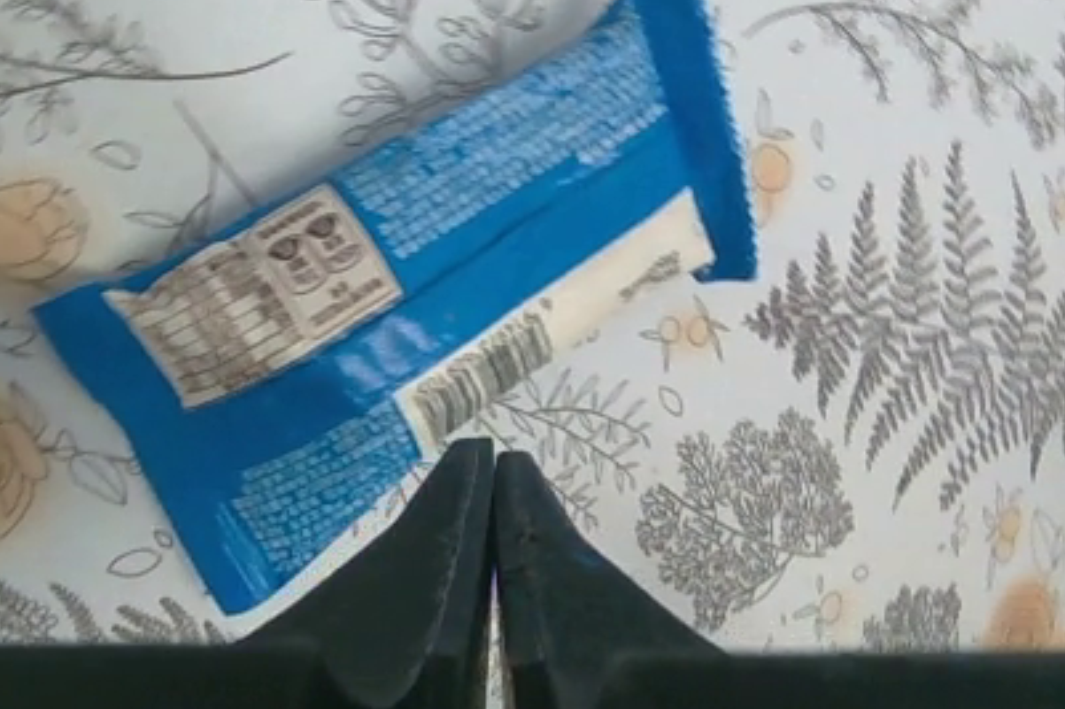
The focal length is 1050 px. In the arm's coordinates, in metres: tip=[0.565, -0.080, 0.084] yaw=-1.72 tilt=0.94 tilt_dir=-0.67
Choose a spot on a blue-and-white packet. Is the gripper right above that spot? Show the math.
Blue-and-white packet: at (444, 269)
Going straight down, the gripper lands at: (385, 434)
Error right in the picture ≈ 0.011 m
Error up in the picture ≈ 0.028 m
Picture right, in the arm's axes = (cos(yaw), sin(yaw)) = (cos(-1.72), sin(-1.72)) = (-0.149, -0.989)
Picture up, in the arm's axes = (-sin(yaw), cos(yaw)) = (0.989, -0.149)
Move = error right × picture right + error up × picture up = 0.011 × (-0.149, -0.989) + 0.028 × (0.989, -0.149) = (0.026, -0.015) m
Target = tip + move = (0.565, -0.080) + (0.026, -0.015) = (0.591, -0.095) m
Length of the move = √(0.026² + (-0.015)²) = 0.030 m
Lined up (within 0.02 m)? 0.030 ≥ 0.02, so no
